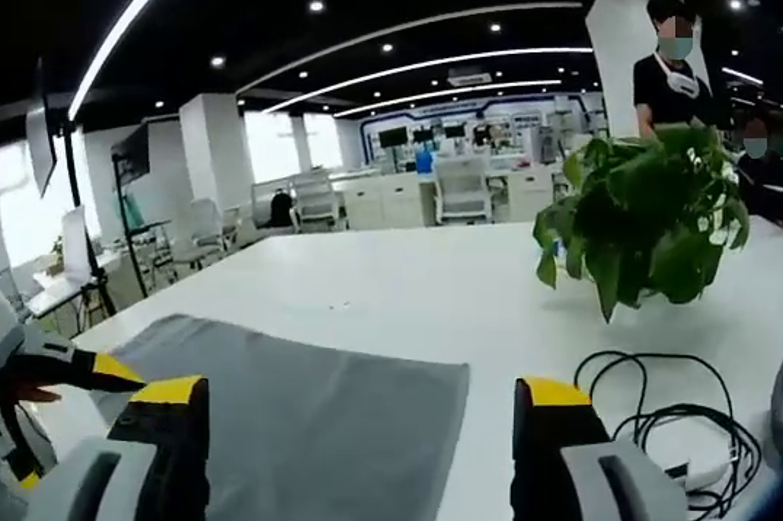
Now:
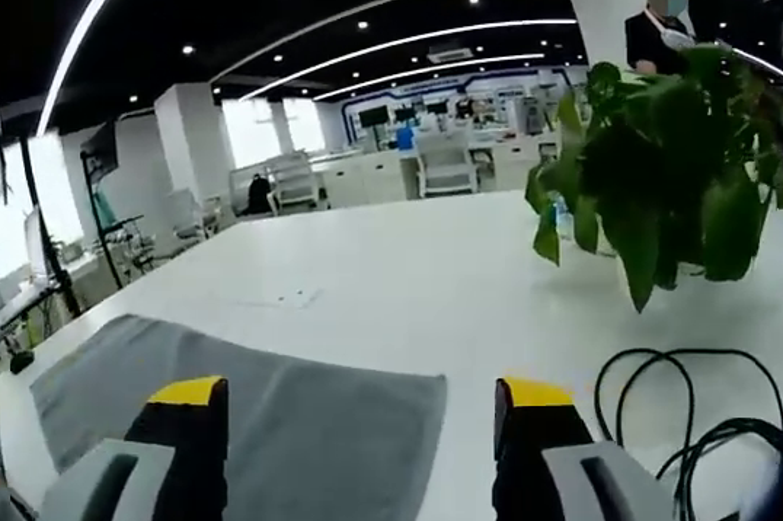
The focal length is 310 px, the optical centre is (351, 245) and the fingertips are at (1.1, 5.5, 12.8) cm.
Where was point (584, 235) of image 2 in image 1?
[572, 266]
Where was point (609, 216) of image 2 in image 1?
[591, 253]
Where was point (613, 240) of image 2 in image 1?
[592, 271]
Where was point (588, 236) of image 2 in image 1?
[575, 267]
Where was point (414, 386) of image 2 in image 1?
[443, 371]
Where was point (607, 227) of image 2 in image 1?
[588, 262]
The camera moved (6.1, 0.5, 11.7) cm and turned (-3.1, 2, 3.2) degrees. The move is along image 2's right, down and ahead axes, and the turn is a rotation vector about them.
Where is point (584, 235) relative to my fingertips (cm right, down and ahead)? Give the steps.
Same point in image 1: (572, 266)
Lens distortion: too large to triangulate
Depth by eye ~ 25.1 cm
Right of the camera ~ 23.9 cm
Down from the camera ~ -1.1 cm
From the fingertips = (right, down, depth) - fingertips = (23.9, -1.1, 25.1) - (1.1, 5.5, 12.8) = (22.8, -6.6, 12.3) cm
Between the fingers? no
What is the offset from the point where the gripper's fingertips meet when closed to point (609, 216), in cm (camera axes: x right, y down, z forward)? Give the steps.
Same point in image 1: (591, 253)
Lens distortion: too large to triangulate
Depth by eye ~ 21.9 cm
Right of the camera ~ 24.7 cm
Down from the camera ~ -2.8 cm
From the fingertips = (right, down, depth) - fingertips = (24.7, -2.8, 21.9) - (1.1, 5.5, 12.8) = (23.6, -8.3, 9.1) cm
Between the fingers? no
